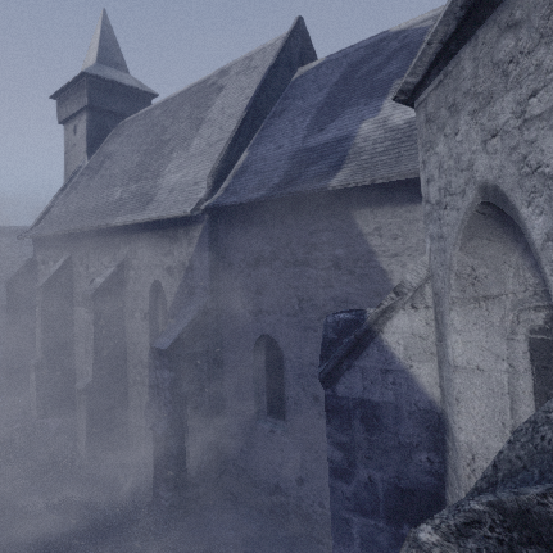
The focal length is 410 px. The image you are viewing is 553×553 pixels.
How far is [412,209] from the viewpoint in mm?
7033

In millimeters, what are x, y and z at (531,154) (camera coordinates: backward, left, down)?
(-2169, -1302, -636)

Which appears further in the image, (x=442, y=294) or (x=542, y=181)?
(x=442, y=294)

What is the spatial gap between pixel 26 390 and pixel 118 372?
8213 mm

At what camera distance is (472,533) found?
1128 mm

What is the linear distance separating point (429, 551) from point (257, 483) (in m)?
9.94

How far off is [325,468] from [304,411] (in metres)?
1.14

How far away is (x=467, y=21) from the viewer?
2573 mm

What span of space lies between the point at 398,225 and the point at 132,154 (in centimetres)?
1265

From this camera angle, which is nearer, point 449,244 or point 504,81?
point 504,81

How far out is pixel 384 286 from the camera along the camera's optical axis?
24.6 feet

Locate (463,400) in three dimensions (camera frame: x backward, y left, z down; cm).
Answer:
(-341, -144, 95)

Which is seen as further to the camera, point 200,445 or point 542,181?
point 200,445

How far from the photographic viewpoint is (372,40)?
10.9 metres

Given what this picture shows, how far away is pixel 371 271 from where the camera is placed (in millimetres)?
7635

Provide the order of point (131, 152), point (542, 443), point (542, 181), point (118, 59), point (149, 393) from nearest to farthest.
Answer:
point (542, 443), point (542, 181), point (149, 393), point (131, 152), point (118, 59)

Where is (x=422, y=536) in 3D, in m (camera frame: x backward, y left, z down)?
(-1.11, -0.36, 0.64)

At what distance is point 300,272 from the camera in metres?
8.71

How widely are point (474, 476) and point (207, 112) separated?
42.7 ft

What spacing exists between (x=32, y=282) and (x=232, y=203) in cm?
1446

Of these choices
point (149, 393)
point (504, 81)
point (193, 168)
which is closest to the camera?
point (504, 81)

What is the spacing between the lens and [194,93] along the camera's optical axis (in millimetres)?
15734

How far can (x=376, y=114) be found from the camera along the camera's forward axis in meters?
8.39
